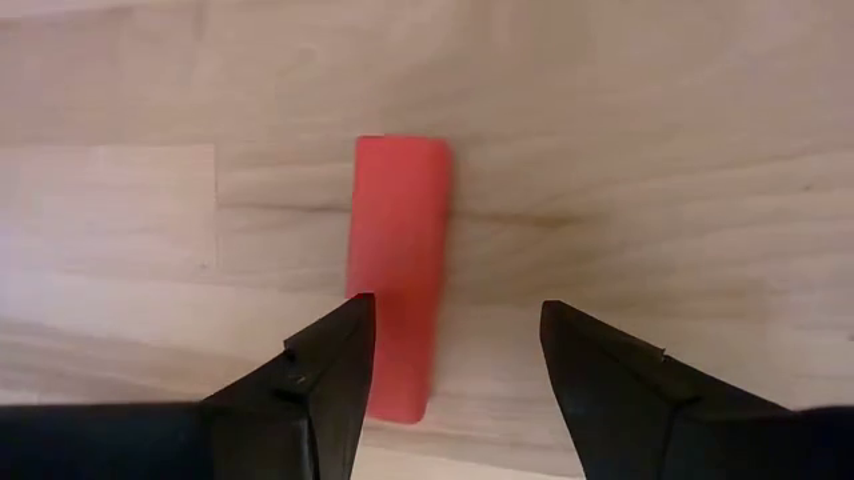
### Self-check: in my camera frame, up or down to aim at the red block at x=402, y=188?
up

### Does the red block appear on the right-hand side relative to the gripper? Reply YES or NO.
NO

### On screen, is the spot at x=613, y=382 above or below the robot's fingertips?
below

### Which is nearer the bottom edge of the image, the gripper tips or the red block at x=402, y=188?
the gripper tips

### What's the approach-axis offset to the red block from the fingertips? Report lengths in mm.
16 mm

